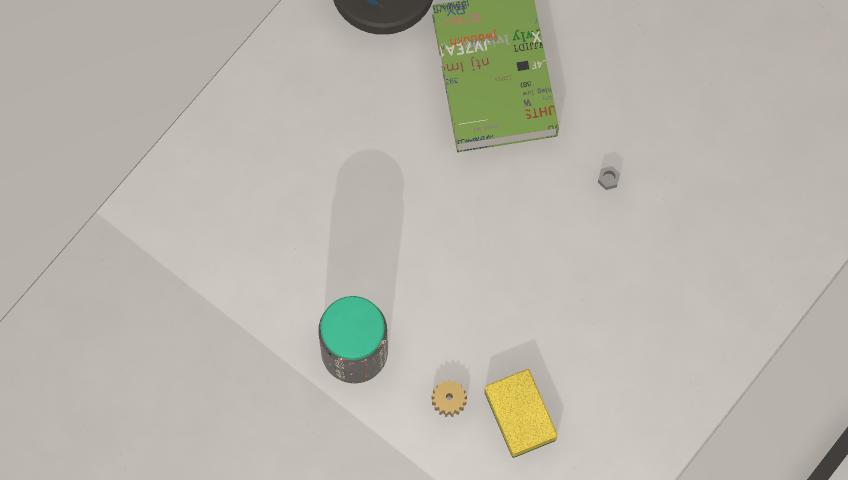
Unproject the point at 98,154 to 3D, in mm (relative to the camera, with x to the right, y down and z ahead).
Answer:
(-509, -134, 4085)

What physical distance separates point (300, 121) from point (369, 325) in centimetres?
34.9

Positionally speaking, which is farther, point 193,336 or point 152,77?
point 152,77

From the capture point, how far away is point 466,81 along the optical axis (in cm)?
339.5

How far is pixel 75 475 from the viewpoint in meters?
3.283

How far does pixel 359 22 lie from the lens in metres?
3.422

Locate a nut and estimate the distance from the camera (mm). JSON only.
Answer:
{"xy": [612, 172], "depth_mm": 3388}

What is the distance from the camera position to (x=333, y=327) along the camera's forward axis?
3.203m

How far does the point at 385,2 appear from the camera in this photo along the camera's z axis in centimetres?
332.0

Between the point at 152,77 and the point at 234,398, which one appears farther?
the point at 152,77

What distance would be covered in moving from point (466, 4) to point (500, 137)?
18.6 cm

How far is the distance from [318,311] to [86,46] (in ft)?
3.187

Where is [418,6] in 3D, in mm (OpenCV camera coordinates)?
(-7, -306, 3424)

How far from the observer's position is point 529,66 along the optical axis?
11.159 ft

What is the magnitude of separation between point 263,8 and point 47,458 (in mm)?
1101

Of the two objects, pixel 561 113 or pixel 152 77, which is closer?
pixel 561 113

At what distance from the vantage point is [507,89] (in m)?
3.392

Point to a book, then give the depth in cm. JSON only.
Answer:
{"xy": [494, 72], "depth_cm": 339.9}

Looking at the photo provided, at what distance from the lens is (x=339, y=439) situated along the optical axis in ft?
10.820
